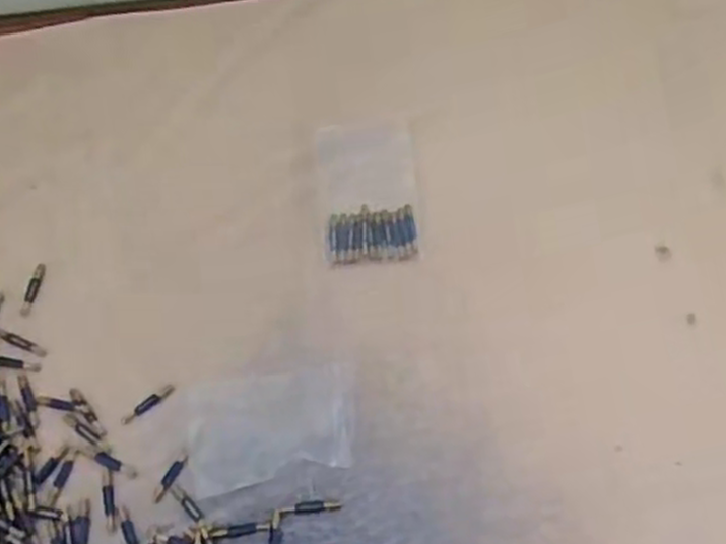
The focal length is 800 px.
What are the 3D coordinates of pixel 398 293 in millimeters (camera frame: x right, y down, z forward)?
(27, 16, 598)

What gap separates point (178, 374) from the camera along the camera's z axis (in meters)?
0.57

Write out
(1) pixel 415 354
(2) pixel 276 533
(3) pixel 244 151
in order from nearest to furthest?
(2) pixel 276 533
(1) pixel 415 354
(3) pixel 244 151

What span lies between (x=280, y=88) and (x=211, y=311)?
0.689 feet

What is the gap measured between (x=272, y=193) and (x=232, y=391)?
0.16 meters

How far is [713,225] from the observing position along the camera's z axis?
0.62m

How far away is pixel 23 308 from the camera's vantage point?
0.59 meters

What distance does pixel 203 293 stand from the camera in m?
0.59

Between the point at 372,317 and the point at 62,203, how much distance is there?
25.5cm

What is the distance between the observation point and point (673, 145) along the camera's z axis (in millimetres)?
660

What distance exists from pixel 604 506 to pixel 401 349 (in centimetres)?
17.7

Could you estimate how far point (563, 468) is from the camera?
0.55 m

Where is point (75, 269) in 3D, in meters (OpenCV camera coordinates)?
(-0.213, -0.002, 0.598)

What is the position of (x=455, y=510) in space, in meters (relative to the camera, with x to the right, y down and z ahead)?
(0.062, 0.160, 0.536)

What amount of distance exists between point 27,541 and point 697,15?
670 mm

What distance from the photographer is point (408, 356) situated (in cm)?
58.2

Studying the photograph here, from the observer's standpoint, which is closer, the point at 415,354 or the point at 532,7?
the point at 415,354

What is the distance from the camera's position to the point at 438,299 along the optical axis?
0.60m

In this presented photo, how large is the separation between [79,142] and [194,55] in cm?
12.8

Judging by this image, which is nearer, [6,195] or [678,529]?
[678,529]

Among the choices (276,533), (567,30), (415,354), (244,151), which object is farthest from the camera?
(567,30)

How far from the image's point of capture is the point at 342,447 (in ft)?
1.72

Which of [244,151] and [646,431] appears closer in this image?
[646,431]
